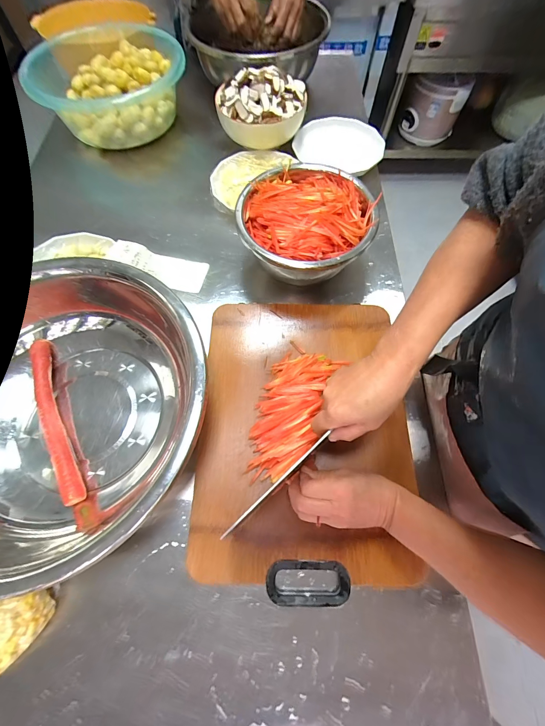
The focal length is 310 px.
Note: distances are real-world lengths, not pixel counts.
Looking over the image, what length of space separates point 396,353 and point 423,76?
1398 mm

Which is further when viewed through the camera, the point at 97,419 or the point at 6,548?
the point at 97,419

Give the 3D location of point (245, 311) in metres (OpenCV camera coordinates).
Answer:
(-0.044, -0.086, 0.509)

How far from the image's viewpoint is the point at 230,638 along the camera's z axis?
1.180 feet

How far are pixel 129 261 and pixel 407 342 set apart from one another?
0.495m

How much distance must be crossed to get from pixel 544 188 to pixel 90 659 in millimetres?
622

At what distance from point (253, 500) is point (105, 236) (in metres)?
0.540

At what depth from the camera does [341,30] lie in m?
1.011

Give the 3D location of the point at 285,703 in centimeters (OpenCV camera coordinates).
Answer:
(1.4, 37.3, 33.4)

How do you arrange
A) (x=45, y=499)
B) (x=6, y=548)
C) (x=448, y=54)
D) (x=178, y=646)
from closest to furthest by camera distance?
(x=6, y=548) < (x=178, y=646) < (x=45, y=499) < (x=448, y=54)

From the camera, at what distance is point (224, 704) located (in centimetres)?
33.5

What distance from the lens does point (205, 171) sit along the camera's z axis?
79.6cm

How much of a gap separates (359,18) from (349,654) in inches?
62.50

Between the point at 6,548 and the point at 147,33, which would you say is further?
the point at 147,33

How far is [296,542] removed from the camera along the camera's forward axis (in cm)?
37.5

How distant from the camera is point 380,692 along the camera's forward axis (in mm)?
341

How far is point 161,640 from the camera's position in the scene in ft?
1.183

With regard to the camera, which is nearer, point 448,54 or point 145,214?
point 145,214

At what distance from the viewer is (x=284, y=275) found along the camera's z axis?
527 millimetres

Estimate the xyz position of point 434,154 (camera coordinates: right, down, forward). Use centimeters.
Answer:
(78.1, -100.5, 146.9)

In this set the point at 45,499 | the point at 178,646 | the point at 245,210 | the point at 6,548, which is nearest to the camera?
the point at 6,548

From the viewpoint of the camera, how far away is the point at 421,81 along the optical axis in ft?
3.765

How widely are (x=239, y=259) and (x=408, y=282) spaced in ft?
3.867
